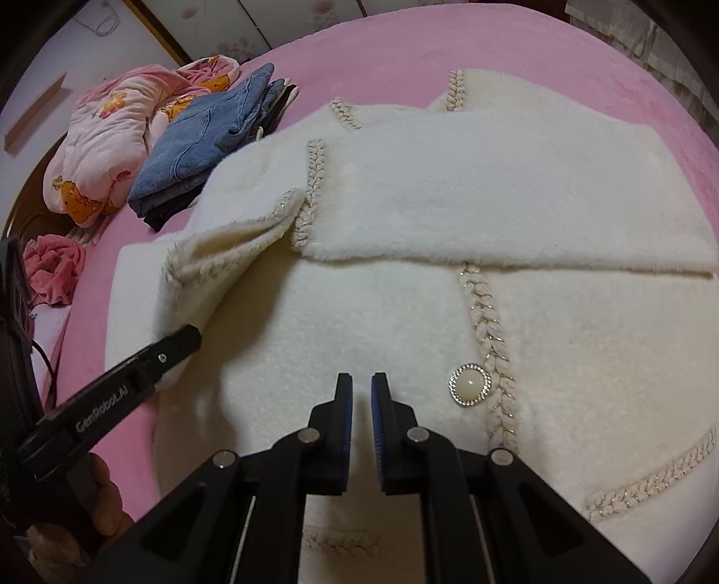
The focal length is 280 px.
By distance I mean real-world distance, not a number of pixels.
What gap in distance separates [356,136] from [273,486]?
0.901ft

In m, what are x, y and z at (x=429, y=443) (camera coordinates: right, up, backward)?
(0.021, -0.040, -0.074)

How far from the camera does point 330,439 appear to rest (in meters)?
0.082

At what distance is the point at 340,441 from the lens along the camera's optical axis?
0.263 feet

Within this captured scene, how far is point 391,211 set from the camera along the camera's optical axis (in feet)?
0.609

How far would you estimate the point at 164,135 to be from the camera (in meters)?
0.365

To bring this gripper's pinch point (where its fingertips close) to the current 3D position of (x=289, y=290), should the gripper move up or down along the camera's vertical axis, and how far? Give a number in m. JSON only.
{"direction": "up", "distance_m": 0.049}

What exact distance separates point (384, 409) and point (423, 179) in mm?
168

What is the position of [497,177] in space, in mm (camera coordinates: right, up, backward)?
(103, 98, -171)

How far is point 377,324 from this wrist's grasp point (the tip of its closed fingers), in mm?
42

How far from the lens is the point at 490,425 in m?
0.119

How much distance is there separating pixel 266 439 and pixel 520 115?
0.341 meters

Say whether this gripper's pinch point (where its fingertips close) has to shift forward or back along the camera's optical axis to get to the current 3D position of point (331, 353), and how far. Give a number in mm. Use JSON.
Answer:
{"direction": "forward", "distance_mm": 34}

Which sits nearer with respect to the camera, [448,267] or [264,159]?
[448,267]

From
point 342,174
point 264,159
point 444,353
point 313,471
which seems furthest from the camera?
point 264,159

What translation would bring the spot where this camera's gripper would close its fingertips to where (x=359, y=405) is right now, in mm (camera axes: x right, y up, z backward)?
(-1, -17, -16)

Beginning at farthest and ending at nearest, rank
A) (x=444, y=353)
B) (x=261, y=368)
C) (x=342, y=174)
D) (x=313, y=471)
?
1. (x=342, y=174)
2. (x=261, y=368)
3. (x=444, y=353)
4. (x=313, y=471)

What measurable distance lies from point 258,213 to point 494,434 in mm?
245

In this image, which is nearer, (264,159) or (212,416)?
(212,416)

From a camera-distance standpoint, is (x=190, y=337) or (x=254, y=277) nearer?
(x=190, y=337)

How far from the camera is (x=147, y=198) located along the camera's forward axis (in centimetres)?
34.4

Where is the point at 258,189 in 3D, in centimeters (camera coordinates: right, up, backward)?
(-10.3, 12.1, -25.0)

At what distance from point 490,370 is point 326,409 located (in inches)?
3.40

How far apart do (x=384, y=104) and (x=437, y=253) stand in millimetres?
223

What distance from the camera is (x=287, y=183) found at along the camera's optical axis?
0.773 feet

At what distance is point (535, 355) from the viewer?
126 millimetres

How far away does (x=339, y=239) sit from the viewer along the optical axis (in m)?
0.188
